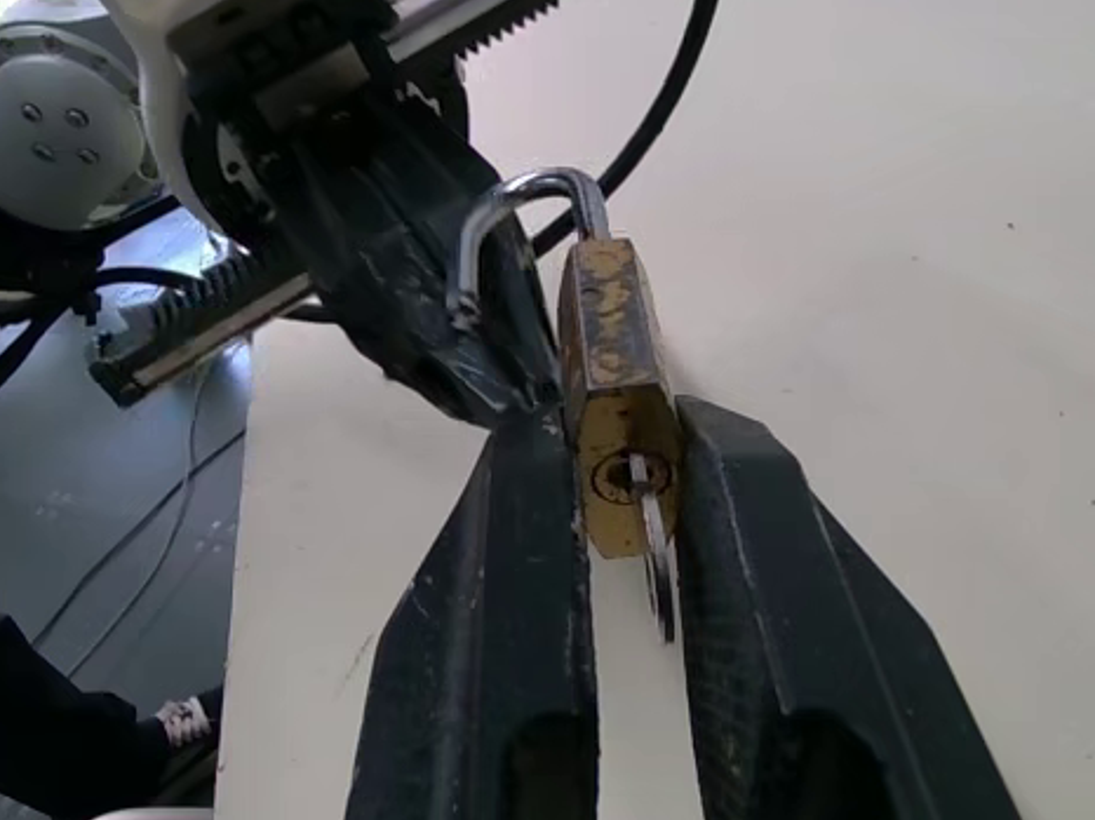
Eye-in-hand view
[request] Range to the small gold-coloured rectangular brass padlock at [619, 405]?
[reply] 0.089 metres
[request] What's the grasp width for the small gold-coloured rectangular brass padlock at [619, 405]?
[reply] 0.010 metres
